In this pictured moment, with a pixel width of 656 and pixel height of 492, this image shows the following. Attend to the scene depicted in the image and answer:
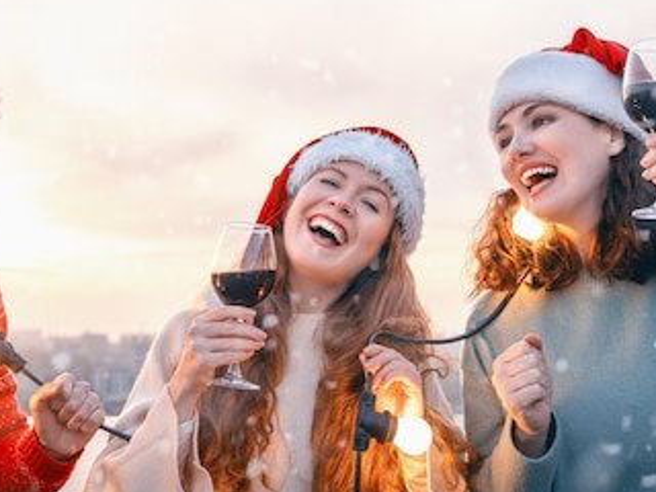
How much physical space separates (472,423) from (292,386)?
383 mm

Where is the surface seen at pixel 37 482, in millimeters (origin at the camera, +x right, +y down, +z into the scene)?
(-599, 491, 2099)

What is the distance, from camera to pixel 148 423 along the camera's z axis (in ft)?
6.63

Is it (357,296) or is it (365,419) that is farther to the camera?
(357,296)

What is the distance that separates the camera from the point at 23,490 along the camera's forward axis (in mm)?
2111

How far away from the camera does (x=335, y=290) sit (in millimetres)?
2361

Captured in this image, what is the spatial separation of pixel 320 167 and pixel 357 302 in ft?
1.04

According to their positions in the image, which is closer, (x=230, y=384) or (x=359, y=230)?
(x=230, y=384)

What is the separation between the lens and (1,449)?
7.03 feet

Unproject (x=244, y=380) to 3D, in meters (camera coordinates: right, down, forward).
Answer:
(-0.17, 0.27, 2.09)

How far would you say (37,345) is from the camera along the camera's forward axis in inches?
89.7

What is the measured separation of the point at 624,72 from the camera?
7.04 ft

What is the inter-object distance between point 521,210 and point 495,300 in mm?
210

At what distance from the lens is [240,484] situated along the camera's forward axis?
6.85ft

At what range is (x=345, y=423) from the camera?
7.04ft

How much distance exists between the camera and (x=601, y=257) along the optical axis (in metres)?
2.18

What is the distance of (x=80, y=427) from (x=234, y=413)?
0.32 metres

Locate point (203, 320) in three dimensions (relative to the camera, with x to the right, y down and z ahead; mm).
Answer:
(-235, 142, 1961)

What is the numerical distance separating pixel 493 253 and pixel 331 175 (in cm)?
40

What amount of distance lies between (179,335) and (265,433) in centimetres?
30
